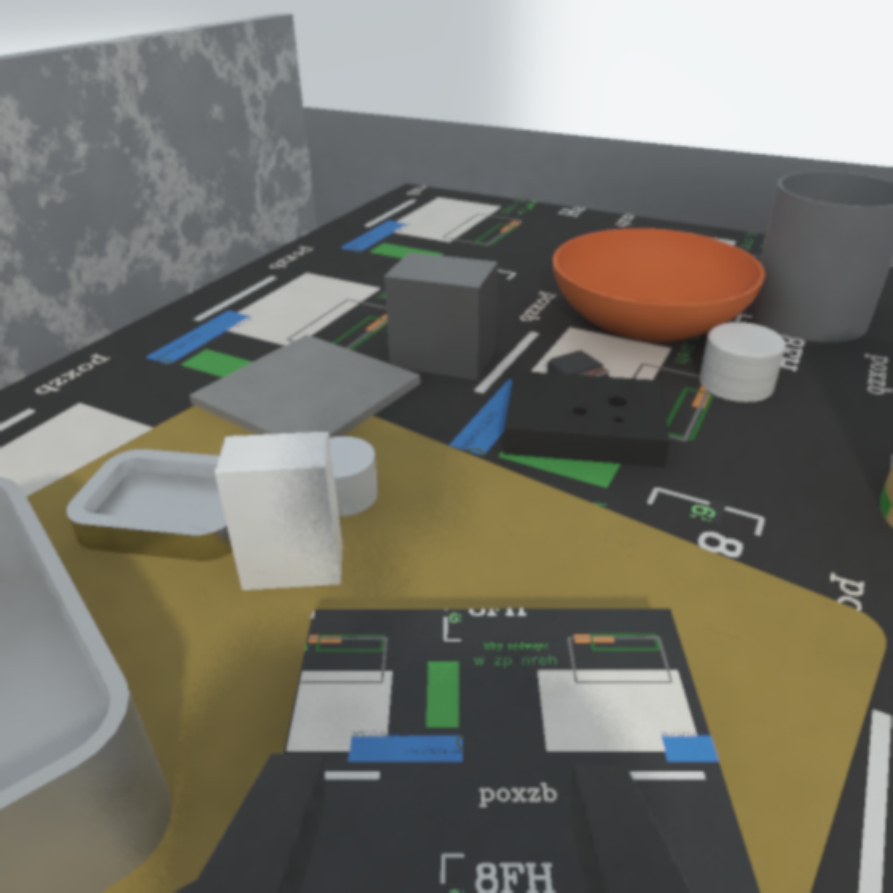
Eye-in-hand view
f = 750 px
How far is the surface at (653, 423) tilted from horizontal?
About 0°.

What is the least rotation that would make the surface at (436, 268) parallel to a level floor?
About 0°.

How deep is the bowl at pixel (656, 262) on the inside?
About 0.04 meters.

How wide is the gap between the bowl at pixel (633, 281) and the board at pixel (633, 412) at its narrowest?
About 0.05 meters.

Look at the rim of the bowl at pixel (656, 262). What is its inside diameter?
About 0.13 meters.

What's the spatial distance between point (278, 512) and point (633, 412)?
About 0.19 meters.

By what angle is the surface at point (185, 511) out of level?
About 0°.

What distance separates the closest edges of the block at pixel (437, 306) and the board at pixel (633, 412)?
About 0.03 meters.

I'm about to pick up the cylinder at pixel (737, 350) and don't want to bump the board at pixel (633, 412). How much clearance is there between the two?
About 0.03 meters.

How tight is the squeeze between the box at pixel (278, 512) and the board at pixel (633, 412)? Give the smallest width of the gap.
About 0.10 meters.

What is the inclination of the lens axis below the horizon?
About 35°.

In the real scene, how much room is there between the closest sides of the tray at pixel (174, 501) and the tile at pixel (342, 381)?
About 0.03 meters.

